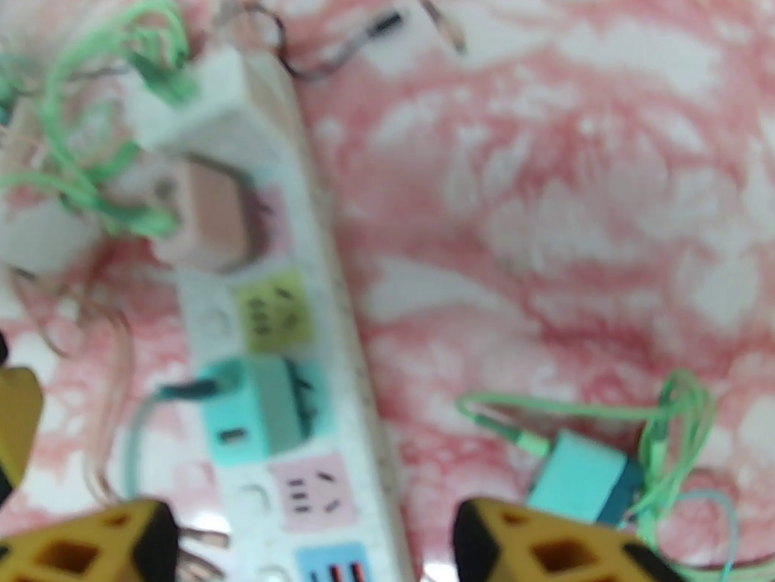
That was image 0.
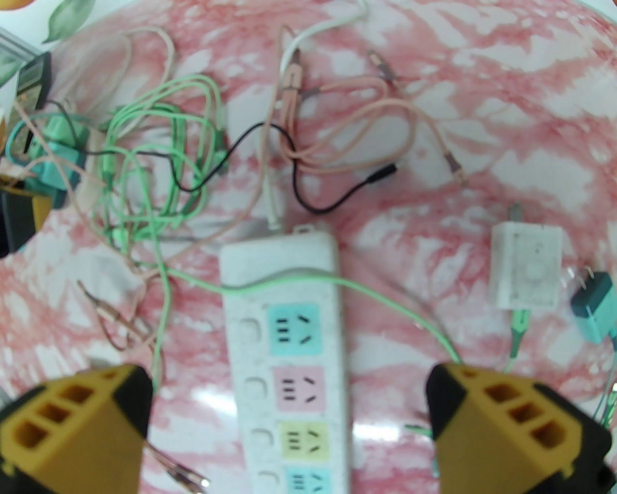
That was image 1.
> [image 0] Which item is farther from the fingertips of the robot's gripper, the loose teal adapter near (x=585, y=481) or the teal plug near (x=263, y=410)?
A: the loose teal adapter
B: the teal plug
A
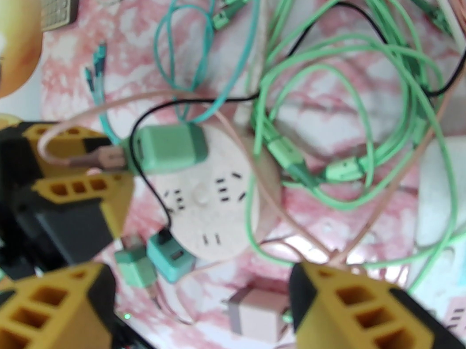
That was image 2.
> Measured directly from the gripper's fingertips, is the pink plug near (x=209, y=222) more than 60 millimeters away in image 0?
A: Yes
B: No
A
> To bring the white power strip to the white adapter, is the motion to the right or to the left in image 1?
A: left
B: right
B
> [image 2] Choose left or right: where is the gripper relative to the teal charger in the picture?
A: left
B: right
B
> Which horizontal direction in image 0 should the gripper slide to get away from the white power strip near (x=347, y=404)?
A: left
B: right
A
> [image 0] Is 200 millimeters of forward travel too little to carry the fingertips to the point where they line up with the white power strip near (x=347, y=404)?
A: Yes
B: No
B
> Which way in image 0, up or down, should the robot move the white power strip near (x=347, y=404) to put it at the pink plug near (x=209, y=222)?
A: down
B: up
B
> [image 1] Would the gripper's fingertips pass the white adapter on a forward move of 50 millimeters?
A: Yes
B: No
B
